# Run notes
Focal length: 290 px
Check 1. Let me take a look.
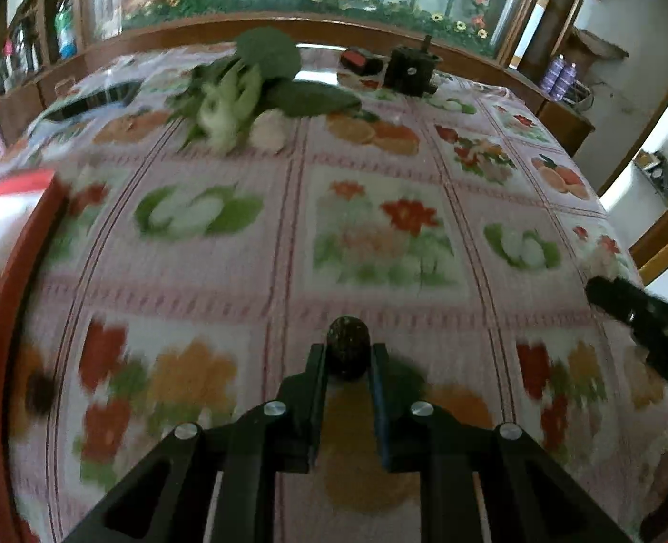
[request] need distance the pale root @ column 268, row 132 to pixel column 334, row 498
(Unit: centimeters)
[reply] 22 centimetres
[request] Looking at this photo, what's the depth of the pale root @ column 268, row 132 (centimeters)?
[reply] 19 centimetres
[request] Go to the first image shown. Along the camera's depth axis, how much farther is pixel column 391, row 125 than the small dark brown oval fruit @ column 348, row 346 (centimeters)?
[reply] 14 centimetres
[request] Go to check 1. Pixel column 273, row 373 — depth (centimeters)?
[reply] 12 centimetres
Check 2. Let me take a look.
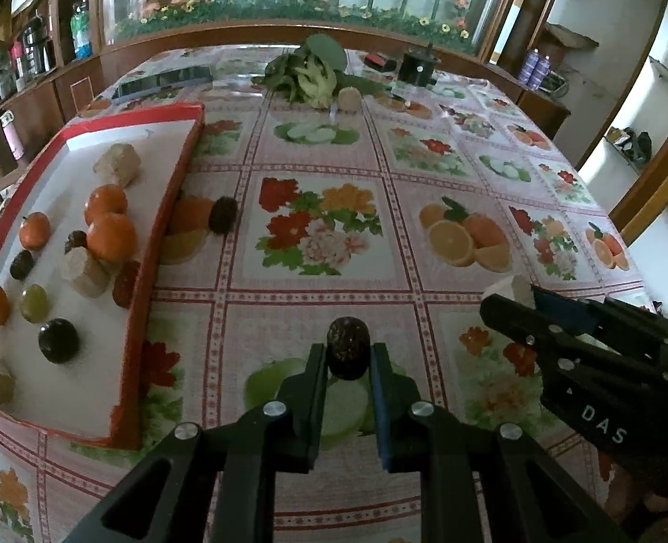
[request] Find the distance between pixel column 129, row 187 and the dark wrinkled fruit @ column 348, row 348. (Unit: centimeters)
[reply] 22 centimetres
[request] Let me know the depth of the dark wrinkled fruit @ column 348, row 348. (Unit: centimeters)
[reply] 11 centimetres
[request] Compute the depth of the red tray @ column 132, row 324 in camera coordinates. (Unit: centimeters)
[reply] 11 centimetres
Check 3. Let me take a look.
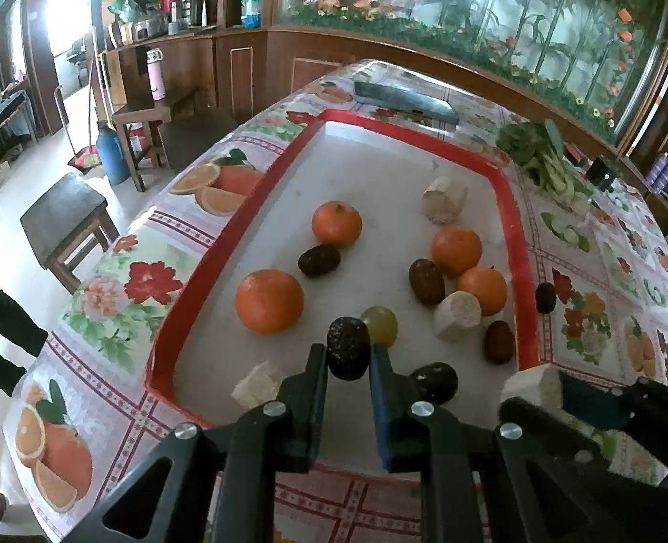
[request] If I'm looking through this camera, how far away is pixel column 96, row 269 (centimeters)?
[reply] 16 centimetres
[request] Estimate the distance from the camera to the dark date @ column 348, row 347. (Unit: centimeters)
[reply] 11 centimetres
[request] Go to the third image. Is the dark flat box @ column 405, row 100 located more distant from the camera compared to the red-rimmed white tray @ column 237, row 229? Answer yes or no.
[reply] Yes
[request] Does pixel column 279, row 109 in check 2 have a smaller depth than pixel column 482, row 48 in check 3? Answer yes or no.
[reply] Yes
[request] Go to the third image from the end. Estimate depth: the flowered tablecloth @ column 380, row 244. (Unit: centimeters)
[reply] 17 centimetres
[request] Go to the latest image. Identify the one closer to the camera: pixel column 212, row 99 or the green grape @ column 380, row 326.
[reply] The green grape @ column 380, row 326
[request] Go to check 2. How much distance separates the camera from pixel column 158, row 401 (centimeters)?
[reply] 12 centimetres
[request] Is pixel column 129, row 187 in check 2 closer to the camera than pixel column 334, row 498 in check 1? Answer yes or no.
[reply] No
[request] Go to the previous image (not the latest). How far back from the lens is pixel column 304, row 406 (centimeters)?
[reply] 8 centimetres
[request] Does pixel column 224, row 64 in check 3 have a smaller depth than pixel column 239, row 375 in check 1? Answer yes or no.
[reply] No
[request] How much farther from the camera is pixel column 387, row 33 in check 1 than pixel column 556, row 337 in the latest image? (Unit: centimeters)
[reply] 61 centimetres
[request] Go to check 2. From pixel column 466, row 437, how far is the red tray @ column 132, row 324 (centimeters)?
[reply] 14 centimetres
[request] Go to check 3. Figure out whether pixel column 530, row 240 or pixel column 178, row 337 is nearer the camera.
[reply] Pixel column 178, row 337
